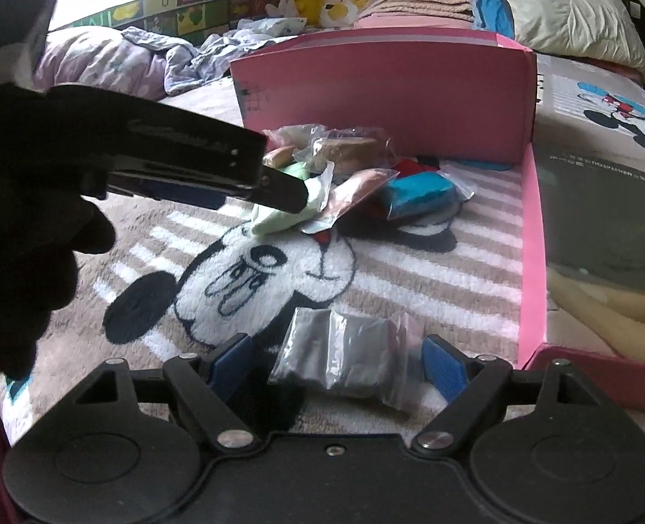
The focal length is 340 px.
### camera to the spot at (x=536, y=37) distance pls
73.4 cm

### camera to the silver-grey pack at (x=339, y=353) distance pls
14.5 cm

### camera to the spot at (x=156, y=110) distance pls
8.4 cm

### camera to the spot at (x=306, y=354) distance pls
14.7 cm

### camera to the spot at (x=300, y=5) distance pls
148.1 cm

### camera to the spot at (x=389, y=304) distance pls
17.0 cm

